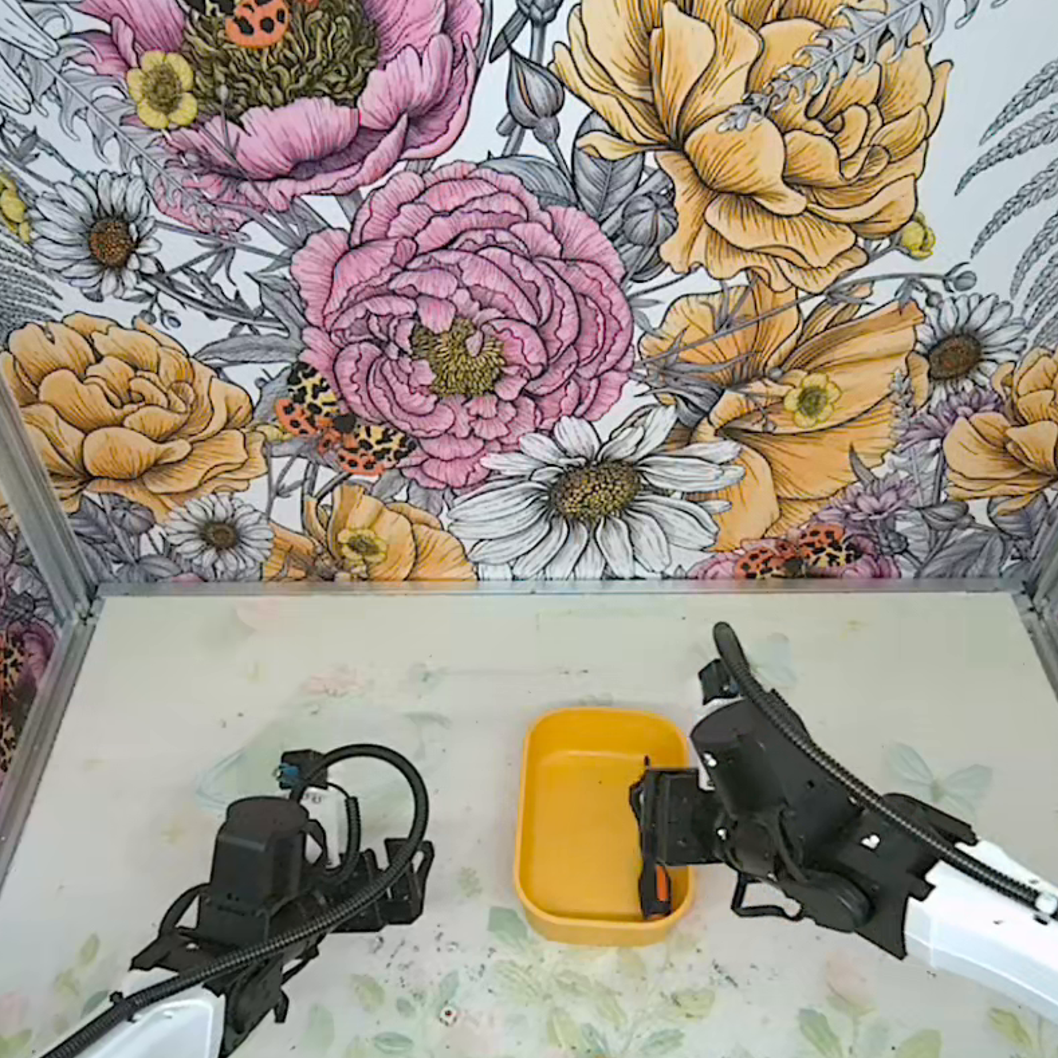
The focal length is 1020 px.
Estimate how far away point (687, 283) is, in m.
0.983
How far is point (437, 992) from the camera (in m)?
0.913
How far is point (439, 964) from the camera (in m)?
0.934
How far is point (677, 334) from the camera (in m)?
1.026
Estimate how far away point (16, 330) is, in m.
1.013
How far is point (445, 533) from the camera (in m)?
1.224
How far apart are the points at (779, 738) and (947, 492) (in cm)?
76.8
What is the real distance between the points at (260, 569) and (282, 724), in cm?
25.9
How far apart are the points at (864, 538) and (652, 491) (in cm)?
27.2
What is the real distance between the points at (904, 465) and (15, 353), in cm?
95.9
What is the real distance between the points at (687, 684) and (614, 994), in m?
0.382
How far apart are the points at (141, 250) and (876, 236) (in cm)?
68.7
